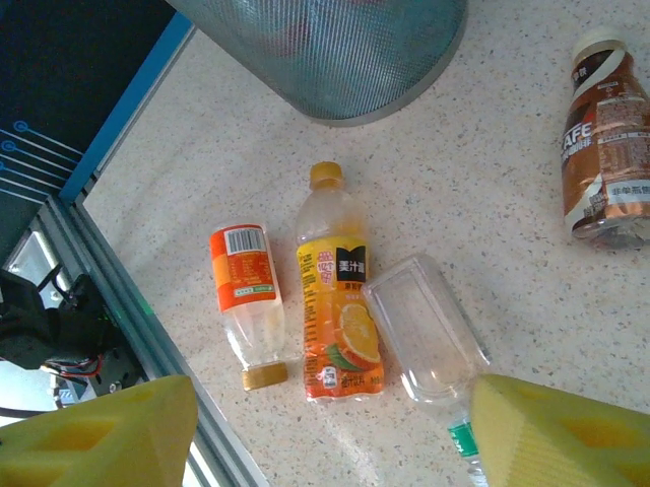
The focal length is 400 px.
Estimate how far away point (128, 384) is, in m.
0.47
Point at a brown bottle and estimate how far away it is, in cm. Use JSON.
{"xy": [607, 152], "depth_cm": 24.2}
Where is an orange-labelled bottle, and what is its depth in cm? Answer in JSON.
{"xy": [246, 294], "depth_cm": 35.3}
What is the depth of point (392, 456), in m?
0.31
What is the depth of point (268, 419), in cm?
37.2
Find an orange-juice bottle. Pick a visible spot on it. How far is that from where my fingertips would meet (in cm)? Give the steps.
Where the fingertips would meet: pixel (332, 395), depth ≈ 9.3 cm
Orange-juice bottle: pixel (336, 304), depth ≈ 30.4 cm
Forward = object depth − fingertip depth = 30.4 − 9.3 = 21.1 cm
Right of the fingertips ≈ 0.6 cm
Down from the fingertips ≈ 0.9 cm
Distance = √(forward² + right² + down²) = √(21.1² + 0.6² + 0.9²) = 21.1 cm
